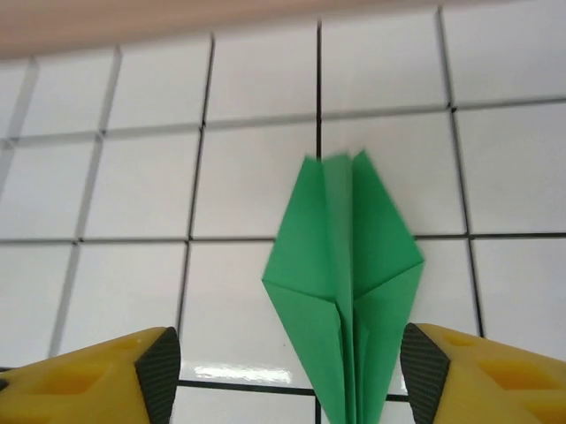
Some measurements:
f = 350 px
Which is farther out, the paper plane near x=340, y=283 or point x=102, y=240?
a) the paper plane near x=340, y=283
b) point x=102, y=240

b

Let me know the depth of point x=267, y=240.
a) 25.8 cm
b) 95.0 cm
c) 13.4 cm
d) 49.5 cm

a

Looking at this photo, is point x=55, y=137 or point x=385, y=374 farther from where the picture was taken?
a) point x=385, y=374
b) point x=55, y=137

b

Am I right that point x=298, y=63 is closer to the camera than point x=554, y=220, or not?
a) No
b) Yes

a

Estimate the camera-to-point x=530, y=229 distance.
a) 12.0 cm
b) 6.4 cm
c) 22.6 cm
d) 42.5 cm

c

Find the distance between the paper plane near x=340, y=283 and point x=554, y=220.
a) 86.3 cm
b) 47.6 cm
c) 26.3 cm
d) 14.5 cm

d

